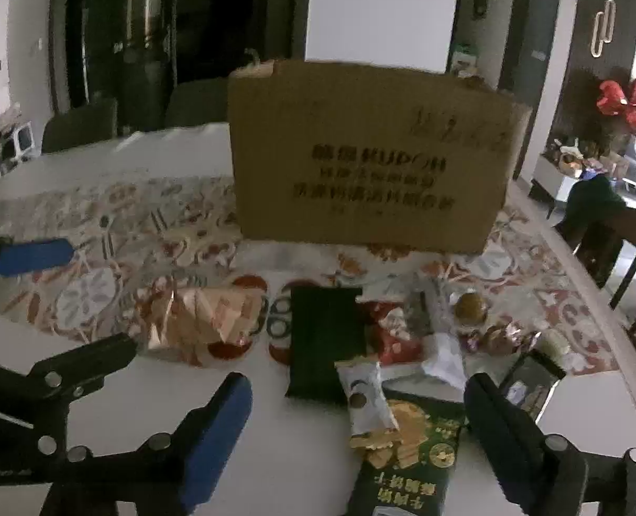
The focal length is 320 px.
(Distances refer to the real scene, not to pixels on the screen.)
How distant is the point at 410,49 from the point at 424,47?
2.34 inches

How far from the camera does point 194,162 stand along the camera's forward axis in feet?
1.579

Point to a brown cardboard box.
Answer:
(369, 161)

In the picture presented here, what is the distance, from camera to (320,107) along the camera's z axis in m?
0.214

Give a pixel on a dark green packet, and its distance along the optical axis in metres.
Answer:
(324, 339), 0.198 metres

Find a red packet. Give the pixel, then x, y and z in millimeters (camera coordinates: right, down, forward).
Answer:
(395, 334), at (47, 47, 190)

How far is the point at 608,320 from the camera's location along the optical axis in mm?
209

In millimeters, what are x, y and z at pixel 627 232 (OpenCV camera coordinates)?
(448, -53, 310)

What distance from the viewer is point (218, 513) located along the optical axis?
0.118 meters

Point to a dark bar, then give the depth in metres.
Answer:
(532,381), 0.163 metres

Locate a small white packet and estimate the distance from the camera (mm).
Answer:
(366, 397), 155 mm

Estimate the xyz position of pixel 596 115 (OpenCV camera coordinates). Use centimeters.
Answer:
(207.3, -119.2, 161.2)

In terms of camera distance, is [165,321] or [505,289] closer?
[165,321]

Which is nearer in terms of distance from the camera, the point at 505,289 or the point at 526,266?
the point at 505,289

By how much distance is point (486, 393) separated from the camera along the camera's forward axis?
0.082 m

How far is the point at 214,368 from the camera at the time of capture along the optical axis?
18.9 cm

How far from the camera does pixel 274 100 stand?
214 mm

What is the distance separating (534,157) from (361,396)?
8.939 feet

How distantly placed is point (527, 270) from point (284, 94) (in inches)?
10.63

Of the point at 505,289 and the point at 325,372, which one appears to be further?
the point at 505,289

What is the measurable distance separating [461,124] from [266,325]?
201 millimetres

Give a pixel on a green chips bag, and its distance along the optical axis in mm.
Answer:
(406, 475), 124 mm

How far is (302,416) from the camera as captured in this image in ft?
0.542
